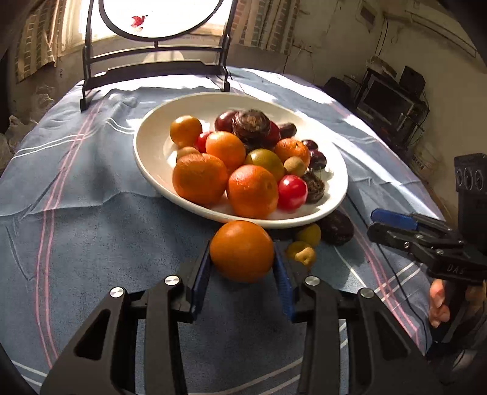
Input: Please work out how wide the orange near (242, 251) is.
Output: Around 3.8 cm, I'd say.
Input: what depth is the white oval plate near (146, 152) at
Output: 16.5 cm, roughly.
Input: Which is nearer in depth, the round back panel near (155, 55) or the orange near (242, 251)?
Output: I'd say the orange.
